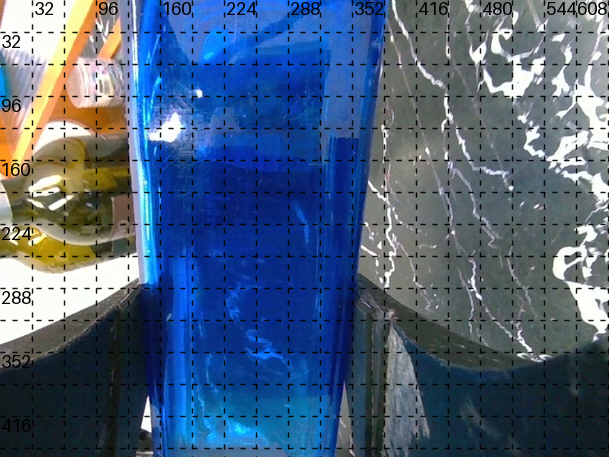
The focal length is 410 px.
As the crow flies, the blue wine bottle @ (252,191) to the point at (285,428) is seven centimetres.
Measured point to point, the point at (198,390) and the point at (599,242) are twenty-three centimetres apart.
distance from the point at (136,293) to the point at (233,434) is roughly five centimetres
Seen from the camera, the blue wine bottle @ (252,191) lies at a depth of ten centimetres.
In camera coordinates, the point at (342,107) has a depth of ten centimetres.
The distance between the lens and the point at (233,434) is twelve centimetres.
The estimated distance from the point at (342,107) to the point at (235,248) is four centimetres.
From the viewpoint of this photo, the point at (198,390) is eleven centimetres away.
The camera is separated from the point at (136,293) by eleven centimetres.
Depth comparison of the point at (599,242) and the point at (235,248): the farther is the point at (599,242).
